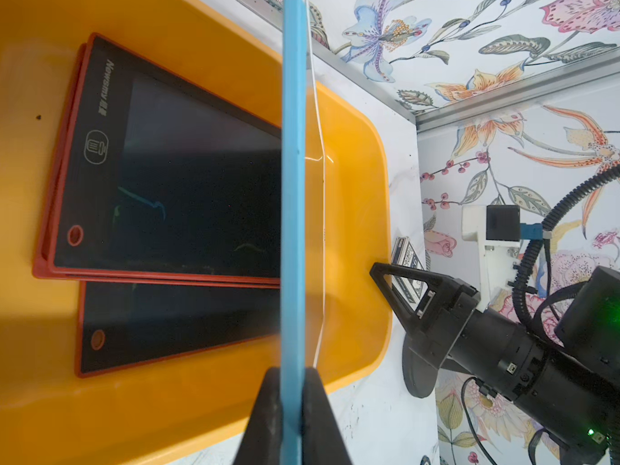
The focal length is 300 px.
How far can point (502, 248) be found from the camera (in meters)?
0.288

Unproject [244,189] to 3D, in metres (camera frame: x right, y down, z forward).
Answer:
(-0.057, -0.035, 0.259)

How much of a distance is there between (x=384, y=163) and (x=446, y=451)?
60.1 cm

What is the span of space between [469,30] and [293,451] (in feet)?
1.721

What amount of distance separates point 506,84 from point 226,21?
572 millimetres

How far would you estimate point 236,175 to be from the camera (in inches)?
9.93

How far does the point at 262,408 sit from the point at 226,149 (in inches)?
8.19

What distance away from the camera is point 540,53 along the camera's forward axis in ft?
1.601

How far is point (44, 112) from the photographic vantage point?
0.564ft

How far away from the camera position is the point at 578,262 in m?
0.529

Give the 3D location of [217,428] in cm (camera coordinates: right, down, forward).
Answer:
(-5.5, 10.7, 18.1)

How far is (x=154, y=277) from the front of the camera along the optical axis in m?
0.196

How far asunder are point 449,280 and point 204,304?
21.8 centimetres

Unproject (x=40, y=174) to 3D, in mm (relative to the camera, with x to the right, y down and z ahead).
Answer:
(-159, -32, 169)

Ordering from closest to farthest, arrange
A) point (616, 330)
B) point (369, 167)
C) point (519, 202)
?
point (616, 330) < point (369, 167) < point (519, 202)

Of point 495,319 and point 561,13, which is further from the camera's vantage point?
point 561,13

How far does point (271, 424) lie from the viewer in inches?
2.86

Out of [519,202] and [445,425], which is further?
[445,425]

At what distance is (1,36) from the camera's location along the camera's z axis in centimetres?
14.9

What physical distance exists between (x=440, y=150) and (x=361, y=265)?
1.448ft

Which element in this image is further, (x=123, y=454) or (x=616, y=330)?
(x=616, y=330)

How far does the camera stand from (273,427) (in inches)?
2.84

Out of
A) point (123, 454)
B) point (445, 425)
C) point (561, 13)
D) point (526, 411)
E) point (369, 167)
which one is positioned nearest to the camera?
point (123, 454)
